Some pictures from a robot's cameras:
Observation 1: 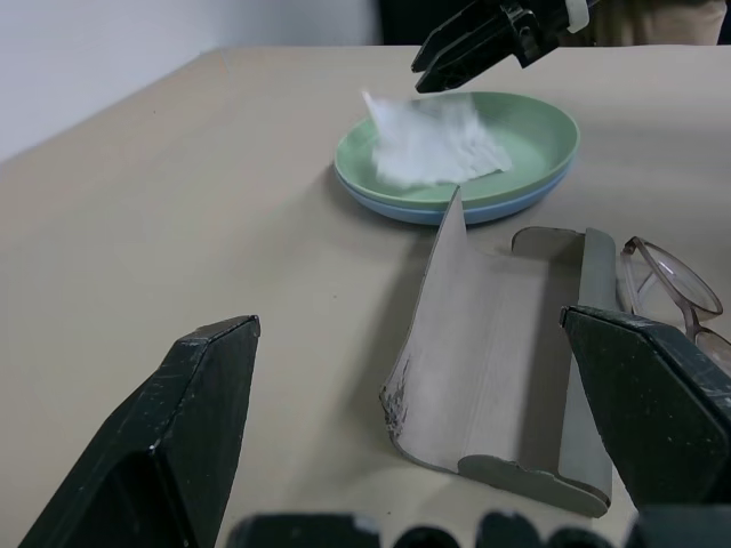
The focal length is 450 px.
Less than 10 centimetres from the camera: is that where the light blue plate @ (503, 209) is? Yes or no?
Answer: no
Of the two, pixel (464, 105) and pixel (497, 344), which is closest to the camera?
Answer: pixel (497, 344)
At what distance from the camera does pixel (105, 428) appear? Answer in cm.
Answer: ~6.0 centimetres
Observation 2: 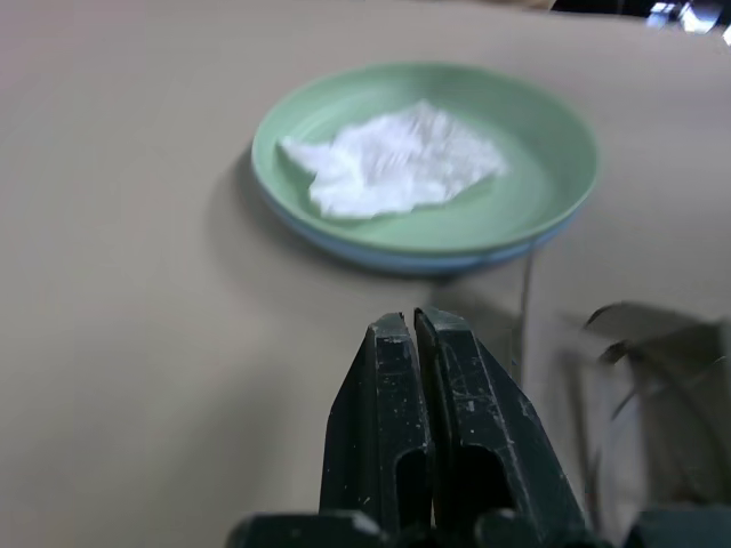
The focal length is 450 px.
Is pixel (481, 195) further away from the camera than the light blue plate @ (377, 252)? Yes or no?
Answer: yes
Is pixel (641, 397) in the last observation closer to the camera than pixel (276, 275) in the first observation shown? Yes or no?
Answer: yes
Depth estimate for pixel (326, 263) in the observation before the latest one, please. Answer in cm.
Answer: ~31.3 centimetres
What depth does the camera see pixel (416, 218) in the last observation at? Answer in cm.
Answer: ~24.2 centimetres
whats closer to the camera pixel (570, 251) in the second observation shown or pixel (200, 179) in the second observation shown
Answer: pixel (570, 251) in the second observation shown
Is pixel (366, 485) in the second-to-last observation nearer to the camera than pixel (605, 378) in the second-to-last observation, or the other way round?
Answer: pixel (605, 378) in the second-to-last observation
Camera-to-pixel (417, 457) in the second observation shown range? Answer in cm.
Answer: ~6.0 centimetres
